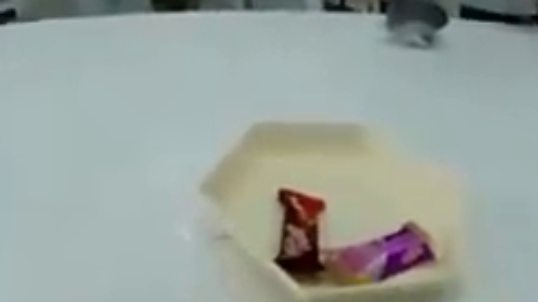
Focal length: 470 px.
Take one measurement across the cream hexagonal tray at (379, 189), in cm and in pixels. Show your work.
Real size ~ 18.7 cm
Edge pixels: (218, 212), (461, 212)
Size in pixels = 461 - 218 = 243 px
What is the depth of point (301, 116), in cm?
52.3
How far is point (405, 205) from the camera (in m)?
0.39
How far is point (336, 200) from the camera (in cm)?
38.3
